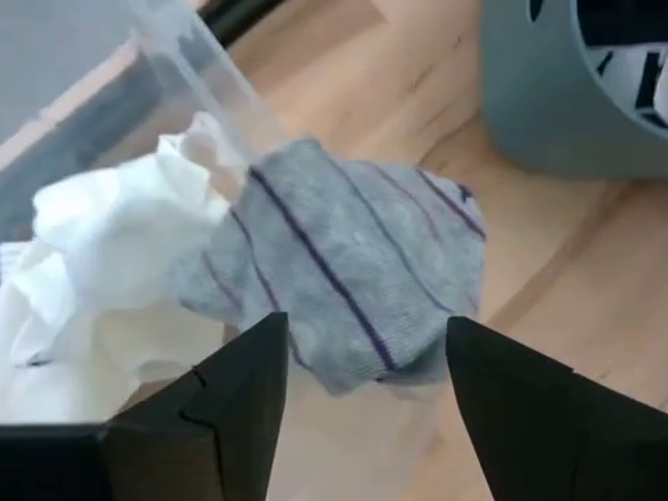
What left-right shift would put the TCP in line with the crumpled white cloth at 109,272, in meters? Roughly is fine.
left 0.10

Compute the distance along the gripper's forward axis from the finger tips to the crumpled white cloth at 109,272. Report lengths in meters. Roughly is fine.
0.07

